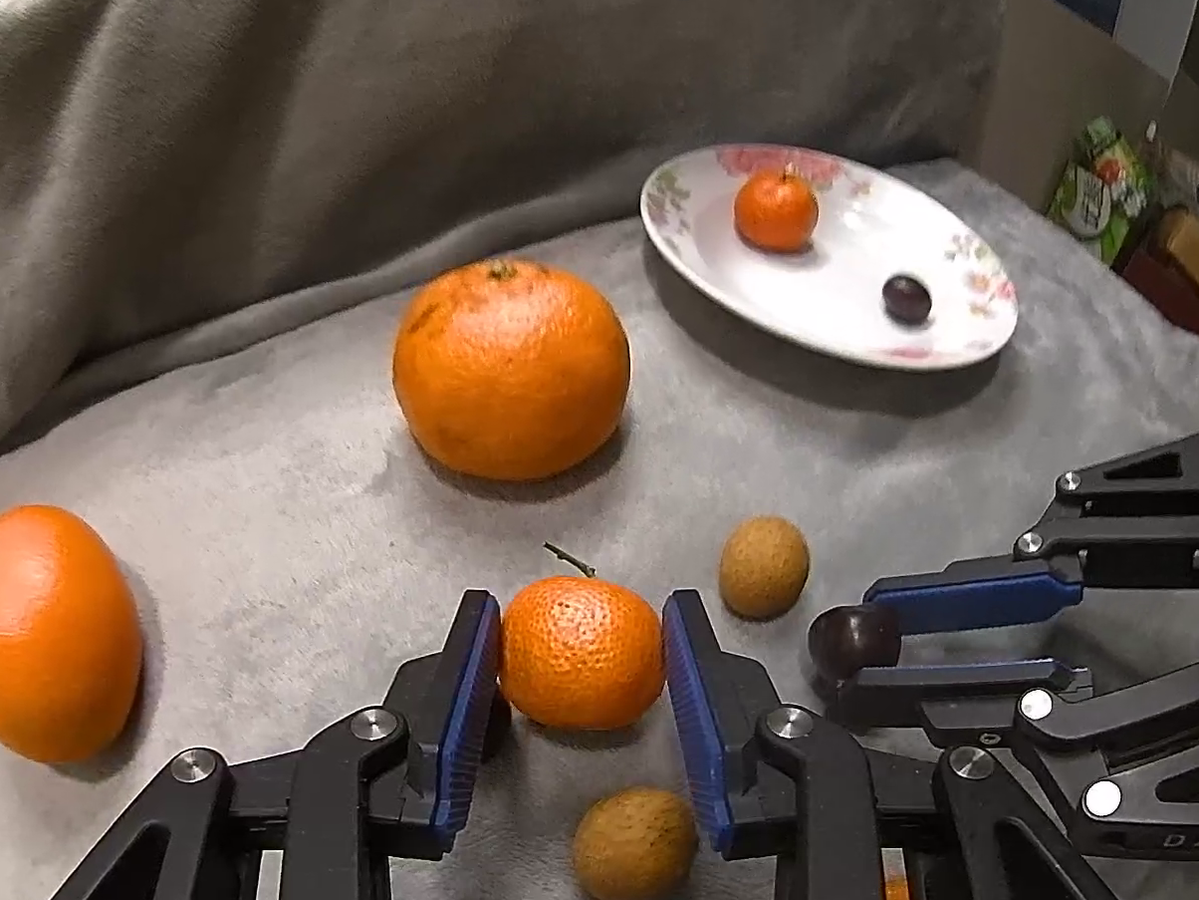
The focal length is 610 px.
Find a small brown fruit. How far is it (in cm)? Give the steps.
Position in the image: (768, 554)
Opposite edges: (764, 516), (764, 619)
Size in the image = 619 − 516 = 103 px
Real size ≈ 2.8 cm
Distance = focal length × real size ÷ size in the image = 610 × 2.8 ÷ 103 = 16.6 cm
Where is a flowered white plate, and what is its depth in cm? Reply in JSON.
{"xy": [878, 226], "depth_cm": 28.2}
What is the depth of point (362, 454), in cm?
19.4
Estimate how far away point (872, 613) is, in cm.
13.4
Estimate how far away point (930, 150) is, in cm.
37.8
